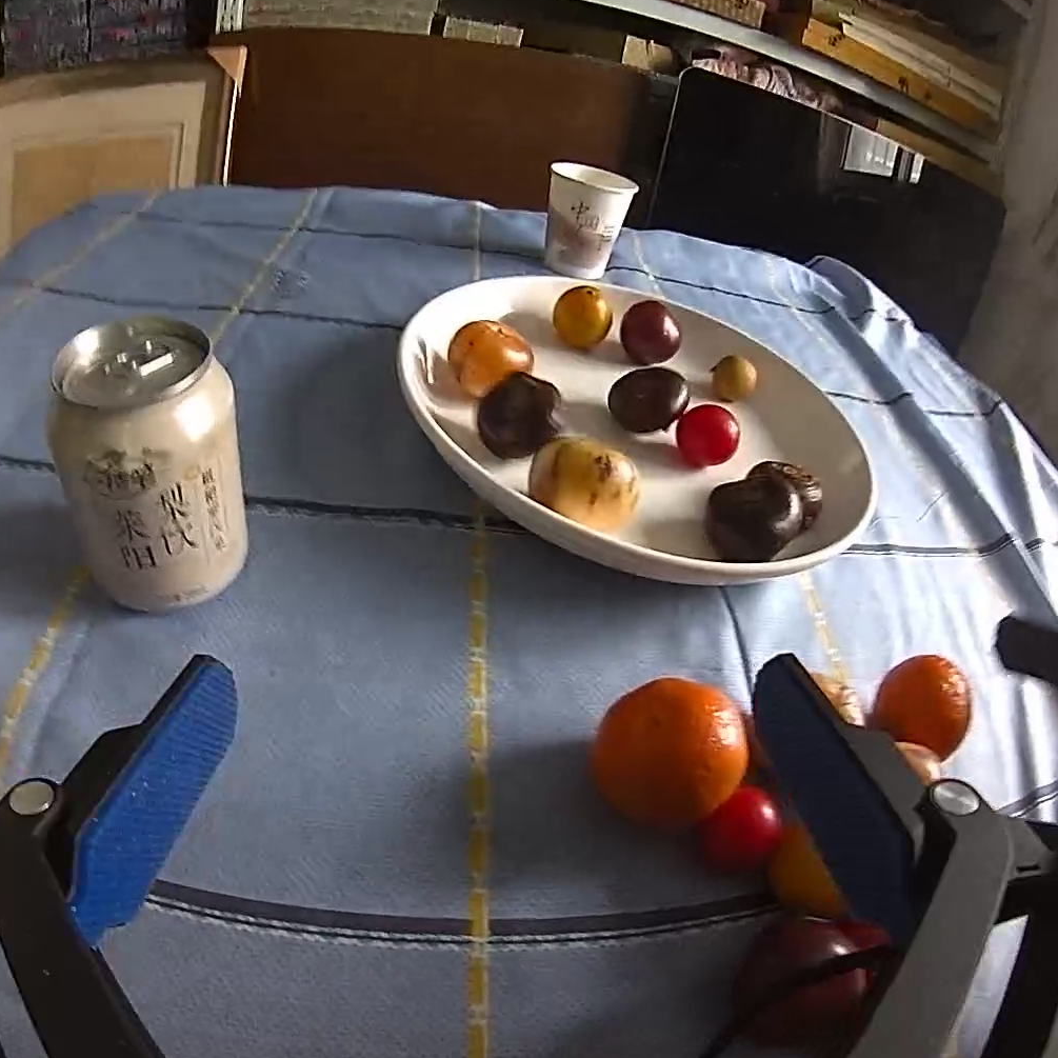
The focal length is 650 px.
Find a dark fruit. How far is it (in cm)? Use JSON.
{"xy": [645, 401], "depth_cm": 32.6}
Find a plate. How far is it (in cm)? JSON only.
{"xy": [792, 420], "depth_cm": 36.3}
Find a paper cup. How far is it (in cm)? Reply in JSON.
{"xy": [586, 201], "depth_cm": 46.8}
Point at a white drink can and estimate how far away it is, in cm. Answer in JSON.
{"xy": [142, 430], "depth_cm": 16.5}
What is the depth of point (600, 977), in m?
0.144
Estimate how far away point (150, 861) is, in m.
0.072
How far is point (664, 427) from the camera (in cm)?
32.9
